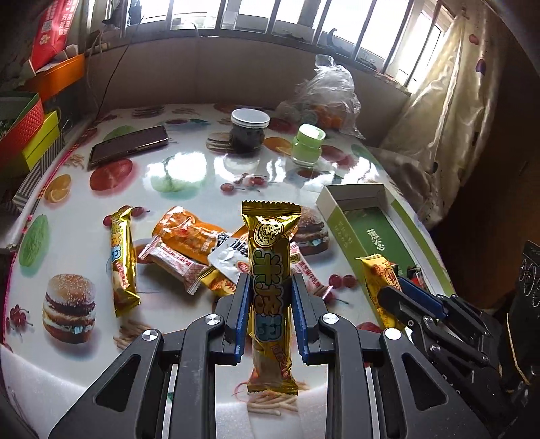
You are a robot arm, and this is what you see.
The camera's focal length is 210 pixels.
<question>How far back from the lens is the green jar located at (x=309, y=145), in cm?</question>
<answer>Around 33.9 cm</answer>
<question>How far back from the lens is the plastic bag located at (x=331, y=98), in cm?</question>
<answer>Around 42.8 cm</answer>
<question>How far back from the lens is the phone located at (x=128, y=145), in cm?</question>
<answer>Around 29.8 cm</answer>
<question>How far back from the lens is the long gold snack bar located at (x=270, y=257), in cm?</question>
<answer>Around 11.4 cm</answer>
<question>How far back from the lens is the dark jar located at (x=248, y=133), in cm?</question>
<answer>Around 34.2 cm</answer>
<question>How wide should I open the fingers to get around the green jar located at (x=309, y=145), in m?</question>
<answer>Around 0.053 m</answer>
